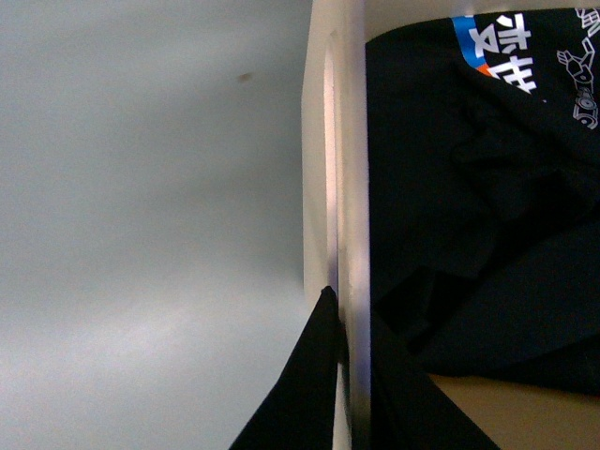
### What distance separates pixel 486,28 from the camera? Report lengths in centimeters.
23.3

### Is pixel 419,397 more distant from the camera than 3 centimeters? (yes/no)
yes

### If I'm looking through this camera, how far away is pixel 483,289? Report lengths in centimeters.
22.9

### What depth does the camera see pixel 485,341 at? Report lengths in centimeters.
22.5

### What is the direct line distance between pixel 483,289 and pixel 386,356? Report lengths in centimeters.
18.4

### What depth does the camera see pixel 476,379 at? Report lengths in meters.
0.232

